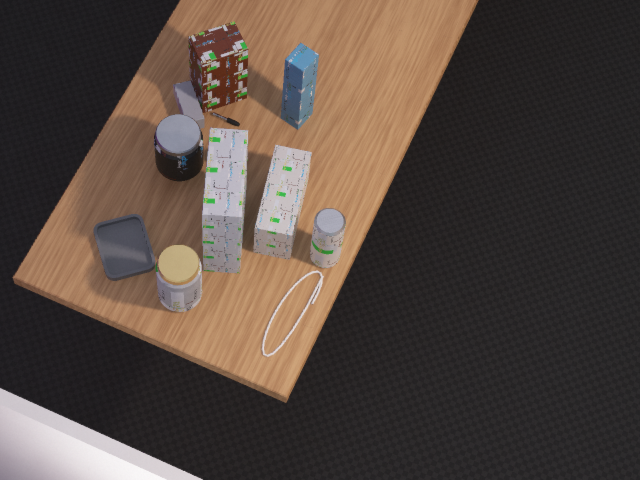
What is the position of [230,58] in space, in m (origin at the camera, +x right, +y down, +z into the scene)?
(-0.156, -0.316, 2.417)

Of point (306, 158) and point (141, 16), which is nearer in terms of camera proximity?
point (306, 158)

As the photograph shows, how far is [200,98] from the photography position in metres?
2.51

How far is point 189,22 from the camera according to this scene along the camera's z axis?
262.6cm

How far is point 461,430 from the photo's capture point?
2.95 metres

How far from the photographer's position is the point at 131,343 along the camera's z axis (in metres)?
2.98

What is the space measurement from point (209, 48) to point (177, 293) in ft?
1.44

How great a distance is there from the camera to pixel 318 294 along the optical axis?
7.854 feet

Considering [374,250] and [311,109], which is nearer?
[311,109]

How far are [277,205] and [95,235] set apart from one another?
1.063ft

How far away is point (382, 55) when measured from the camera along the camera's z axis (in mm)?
2621

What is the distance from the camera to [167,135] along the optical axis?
239.7 cm

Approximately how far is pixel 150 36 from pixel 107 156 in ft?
3.00

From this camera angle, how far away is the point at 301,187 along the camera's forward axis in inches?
93.48

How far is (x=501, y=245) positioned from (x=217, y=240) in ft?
3.40

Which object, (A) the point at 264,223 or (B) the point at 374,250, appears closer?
(A) the point at 264,223

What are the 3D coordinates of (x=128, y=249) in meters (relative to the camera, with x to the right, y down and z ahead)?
(-0.332, 0.016, 2.405)
